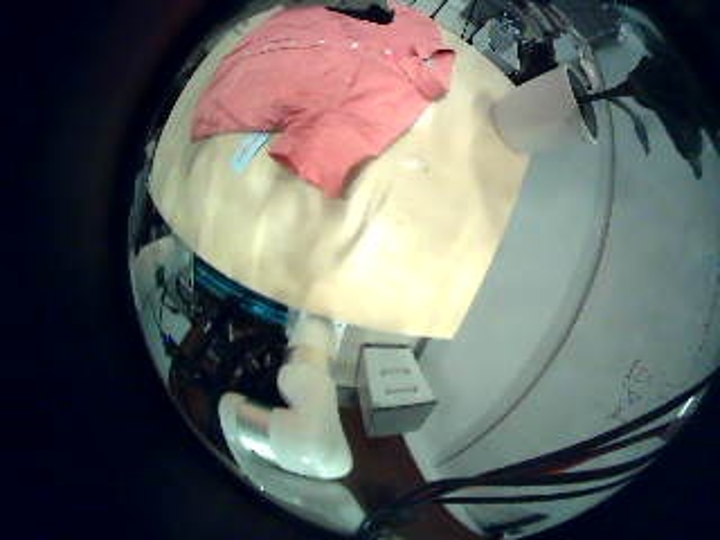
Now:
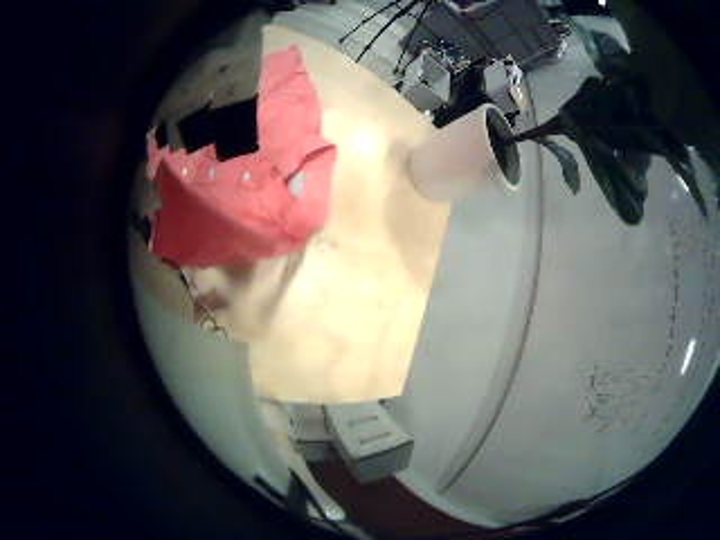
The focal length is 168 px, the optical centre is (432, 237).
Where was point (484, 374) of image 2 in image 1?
[528, 347]
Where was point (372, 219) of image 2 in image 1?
[459, 156]
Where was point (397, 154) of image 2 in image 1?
[482, 103]
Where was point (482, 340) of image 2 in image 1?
[534, 312]
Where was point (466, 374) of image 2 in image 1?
[510, 344]
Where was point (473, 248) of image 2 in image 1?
[540, 217]
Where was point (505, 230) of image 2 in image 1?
[575, 203]
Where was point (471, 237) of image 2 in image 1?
[539, 206]
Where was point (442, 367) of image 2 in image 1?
[487, 332]
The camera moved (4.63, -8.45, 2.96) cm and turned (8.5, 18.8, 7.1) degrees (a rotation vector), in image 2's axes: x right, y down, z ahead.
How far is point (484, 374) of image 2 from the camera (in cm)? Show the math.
Match in image 1: (528, 347)
Lens distortion: too large to triangulate
Depth by eye ≈ 61.3 cm
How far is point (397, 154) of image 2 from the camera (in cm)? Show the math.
Match in image 1: (482, 103)
Lens distortion: too large to triangulate
Depth by eye ≈ 36.8 cm
